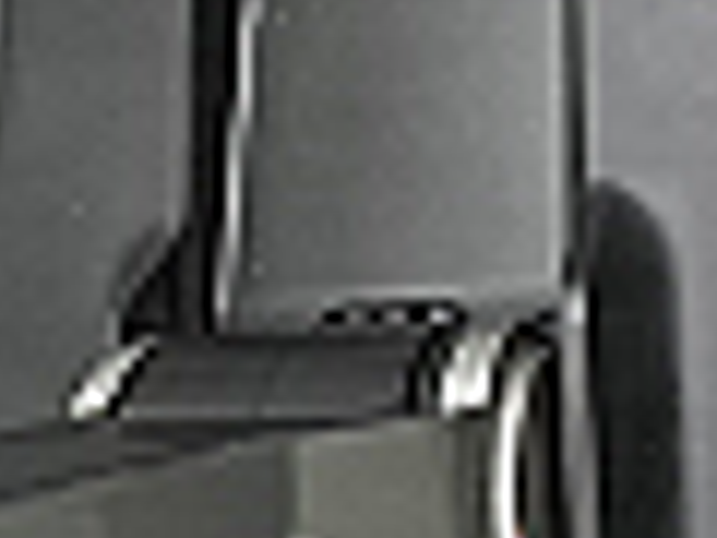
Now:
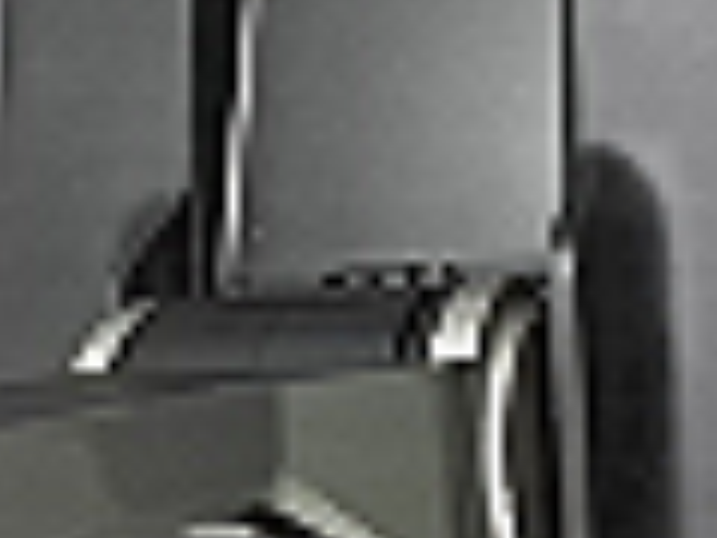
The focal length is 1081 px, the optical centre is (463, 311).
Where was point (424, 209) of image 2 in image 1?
[428, 243]
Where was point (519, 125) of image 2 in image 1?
[523, 161]
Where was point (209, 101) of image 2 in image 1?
[208, 136]
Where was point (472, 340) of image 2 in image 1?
[483, 385]
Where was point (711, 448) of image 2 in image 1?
out of view
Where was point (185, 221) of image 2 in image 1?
[184, 255]
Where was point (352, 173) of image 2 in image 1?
[353, 207]
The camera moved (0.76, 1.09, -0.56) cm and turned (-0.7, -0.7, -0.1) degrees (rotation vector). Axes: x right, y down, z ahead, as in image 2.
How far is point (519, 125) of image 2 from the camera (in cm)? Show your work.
Match in image 1: (523, 161)
Lens distortion: small
Without the rotation = (523, 161) rotated by (0.7, 0.7, 0.1) degrees = (537, 148)
Shift in y = 148 - 125 = 23 px
Pixels from centre = 148 - 311 = -163 px
Depth = (focal length * move down - pixels from centre * move ahead) / shift = (1081 * 1.09 - (-163) * (-0.56)) / 23 = (1178.29 - 91.28) / 23 = 1087.01 / 23 = 47.3 cm
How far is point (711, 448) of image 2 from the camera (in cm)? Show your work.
Match in image 1: out of view, so can't triangulate
Depth by eye ~ 38.8 cm
